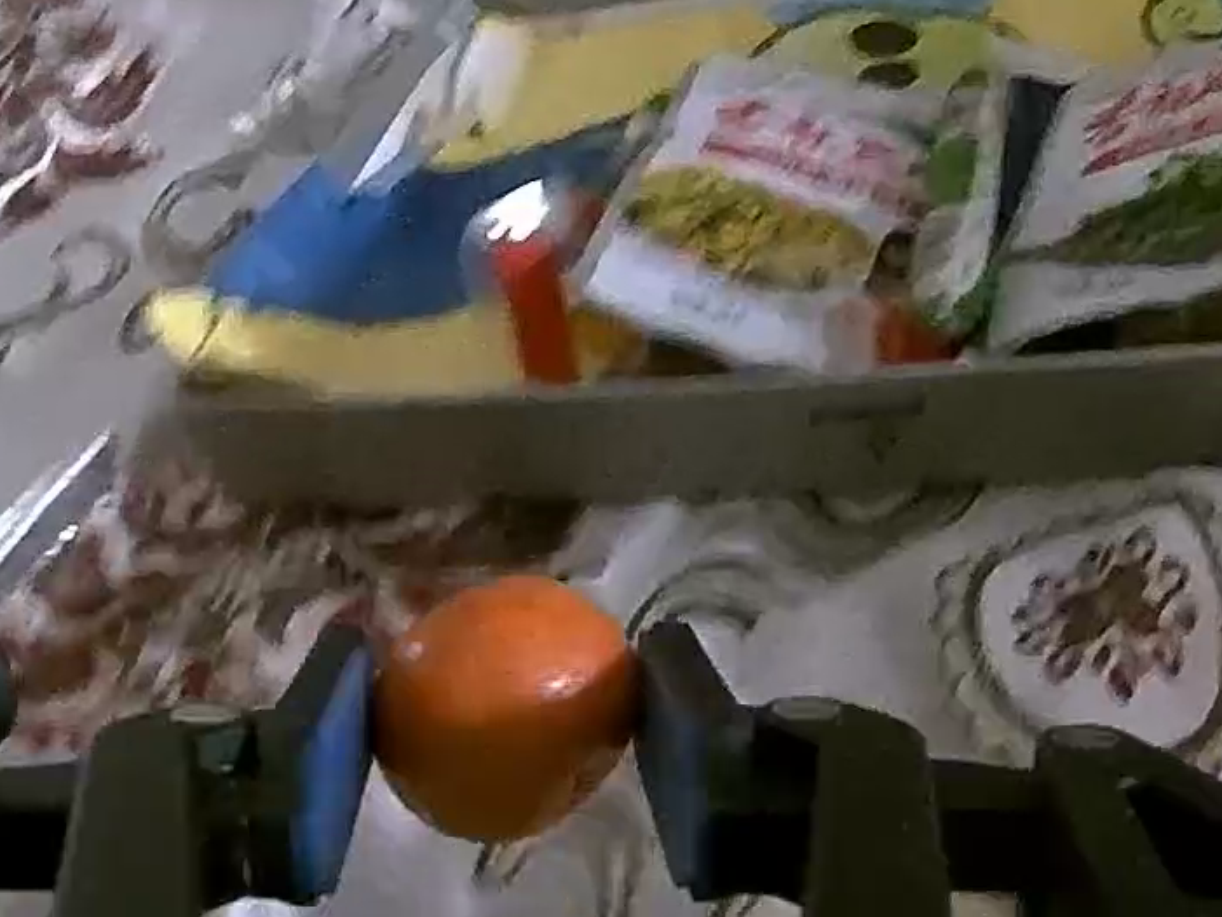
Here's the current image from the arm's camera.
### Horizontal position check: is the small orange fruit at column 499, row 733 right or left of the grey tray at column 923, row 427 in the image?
left

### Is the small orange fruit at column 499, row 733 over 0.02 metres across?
yes

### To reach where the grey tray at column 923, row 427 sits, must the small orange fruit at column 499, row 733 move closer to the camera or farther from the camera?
farther

